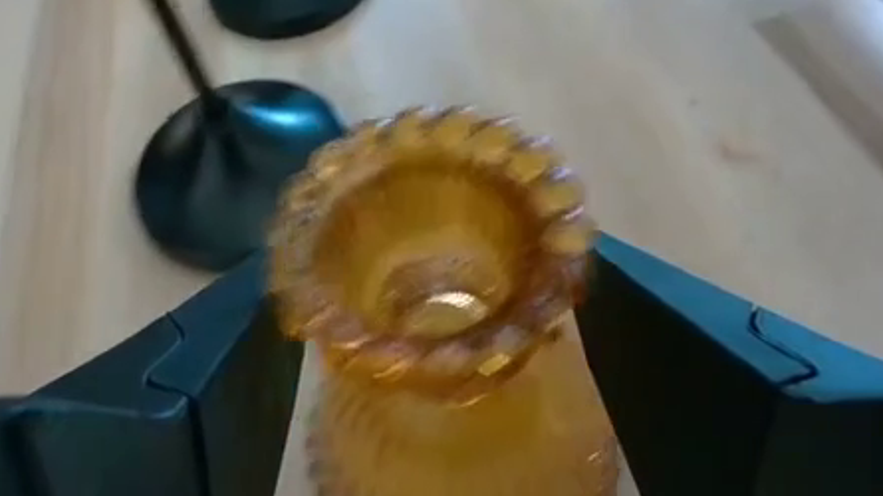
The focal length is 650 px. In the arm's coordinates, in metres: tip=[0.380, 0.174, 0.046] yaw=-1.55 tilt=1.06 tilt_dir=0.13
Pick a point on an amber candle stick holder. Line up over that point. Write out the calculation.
Amber candle stick holder: pixel (425, 268)
Spot straight below the gripper: (456, 268)
Gap right in the picture: about -0.003 m
Gap up in the picture: about -0.010 m
Picture right, in the arm's axes = (cos(yaw), sin(yaw)) = (cos(-1.55), sin(-1.55)) = (0.021, -1.000)
Picture up, in the arm's axes = (-sin(yaw), cos(yaw)) = (1.000, 0.021)
Move = gap right * picture right + gap up * picture up = -0.003 * (0.021, -1.000) + (-0.010) * (1.000, 0.021) = (-0.010, 0.003) m
Goal = tip + move = (0.380, 0.174) + (-0.010, 0.003) = (0.370, 0.177) m
Distance to move = sqrt((-0.010)^2 + 0.003^2) = 0.010 m
Lined up already (within 0.02 m)? 0.010 < 0.02, so yes
